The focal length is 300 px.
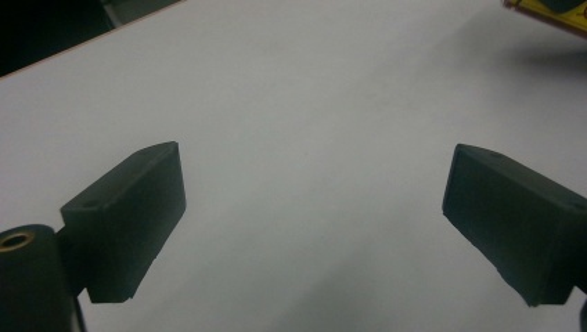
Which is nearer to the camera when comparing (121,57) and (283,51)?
(283,51)

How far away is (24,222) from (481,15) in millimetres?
385

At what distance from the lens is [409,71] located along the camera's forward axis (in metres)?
0.229

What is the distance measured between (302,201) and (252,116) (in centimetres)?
8.5

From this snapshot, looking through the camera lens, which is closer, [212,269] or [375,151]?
[212,269]

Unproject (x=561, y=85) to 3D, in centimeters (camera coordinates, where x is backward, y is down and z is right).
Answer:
(-19.5, -5.3, 17.5)

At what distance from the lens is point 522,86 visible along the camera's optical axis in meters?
0.199

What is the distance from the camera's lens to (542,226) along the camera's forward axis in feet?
0.210

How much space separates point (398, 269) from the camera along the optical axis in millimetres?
133

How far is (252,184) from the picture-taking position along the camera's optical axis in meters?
0.178

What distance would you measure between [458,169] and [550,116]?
143mm

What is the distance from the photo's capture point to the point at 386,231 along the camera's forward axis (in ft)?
0.478

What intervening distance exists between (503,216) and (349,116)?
13.9cm

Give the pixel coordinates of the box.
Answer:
(551,13)

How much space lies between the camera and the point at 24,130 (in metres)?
0.253

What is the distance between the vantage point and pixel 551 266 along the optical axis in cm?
6.3

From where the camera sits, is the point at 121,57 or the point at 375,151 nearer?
the point at 375,151

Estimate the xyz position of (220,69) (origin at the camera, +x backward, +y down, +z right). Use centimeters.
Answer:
(-27.1, -8.7, -6.6)
